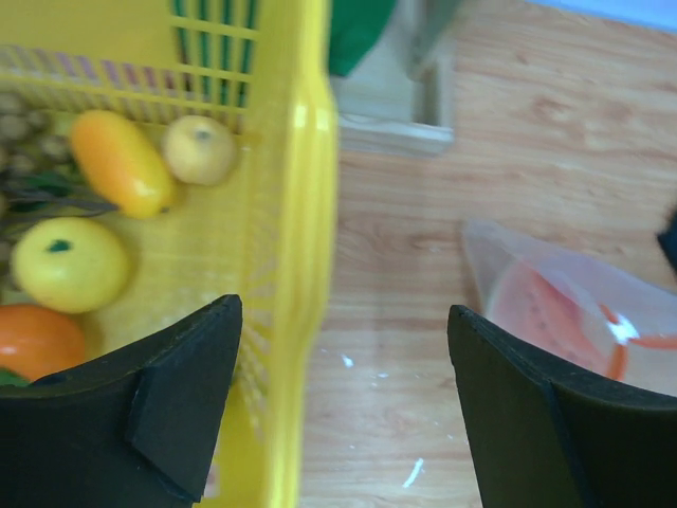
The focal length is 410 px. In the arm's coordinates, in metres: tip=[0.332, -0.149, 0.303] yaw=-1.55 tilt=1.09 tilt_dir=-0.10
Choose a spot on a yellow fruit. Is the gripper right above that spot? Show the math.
Yellow fruit: at (69, 261)
Spot straight below the gripper: (322, 316)
Offset right in the picture ≈ -0.177 m
Offset up in the picture ≈ 0.044 m
Picture right, in the arm's axes = (cos(yaw), sin(yaw)) = (cos(-1.55), sin(-1.55)) = (0.021, -1.000)
Picture up, in the arm's axes = (-sin(yaw), cos(yaw)) = (1.000, 0.021)
Move = offset right × picture right + offset up × picture up = -0.177 × (0.021, -1.000) + 0.044 × (1.000, 0.021) = (0.040, 0.178) m
Target = tip + move = (0.332, -0.149) + (0.040, 0.178) = (0.372, 0.029) m
Distance to move = √(0.040² + 0.178²) = 0.182 m
Lined up (within 0.02 m)? 0.182 ≥ 0.02, so no
